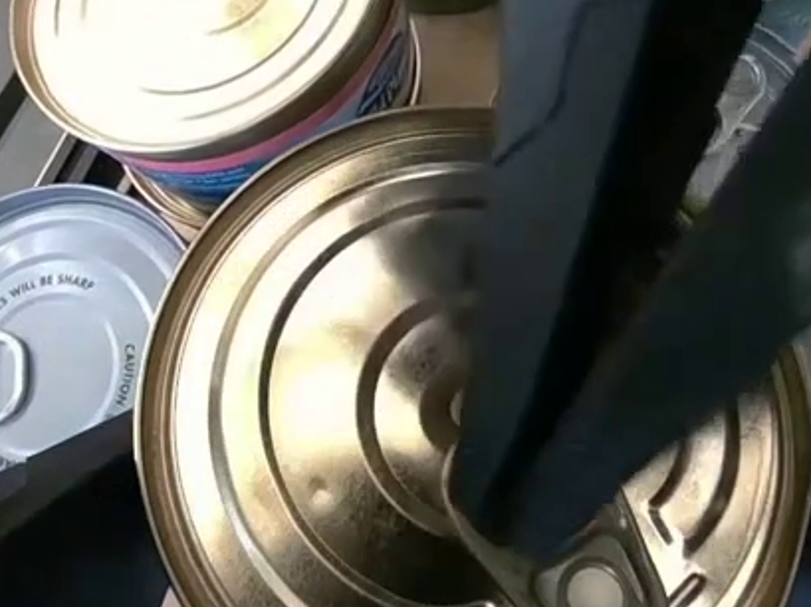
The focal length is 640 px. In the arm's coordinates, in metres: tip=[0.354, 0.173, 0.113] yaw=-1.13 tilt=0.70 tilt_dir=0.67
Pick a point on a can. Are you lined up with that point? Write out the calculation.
Can: pixel (306, 360)
Where the gripper would land if lowered straight down: (461, 408)
Offset right in the picture ≈ -0.014 m
Offset up in the picture ≈ 0.000 m
Picture right, in the arm's axes = (cos(yaw), sin(yaw)) = (cos(-1.13), sin(-1.13)) = (0.427, -0.904)
Picture up, in the arm's axes = (-sin(yaw), cos(yaw)) = (0.904, 0.427)
Move = offset right × picture right + offset up × picture up = -0.014 × (0.427, -0.904) + 0.000 × (0.904, 0.427) = (-0.006, 0.013) m
New position = tip + move = (0.354, 0.173) + (-0.006, 0.013) = (0.348, 0.186) m
Length of the move = √((-0.006)² + 0.013²) = 0.014 m
Lined up (within 0.02 m)? 0.014 < 0.02, so yes
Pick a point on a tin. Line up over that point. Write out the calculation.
Tin: pixel (195, 68)
Where the gripper would land if lowered straight down: (461, 408)
Offset right in the picture ≈ -0.048 m
Offset up in the picture ≈ 0.063 m
Picture right, in the arm's axes = (cos(yaw), sin(yaw)) = (cos(-1.13), sin(-1.13)) = (0.427, -0.904)
Picture up, in the arm's axes = (-sin(yaw), cos(yaw)) = (0.904, 0.427)
Move = offset right × picture right + offset up × picture up = -0.048 × (0.427, -0.904) + 0.063 × (0.904, 0.427) = (0.036, 0.070) m
New position = tip + move = (0.354, 0.173) + (0.036, 0.070) = (0.390, 0.243) m
Length of the move = √(0.036² + 0.070²) = 0.079 m
Lined up before the move (within 0.02 m)? 0.079 ≥ 0.02, so no
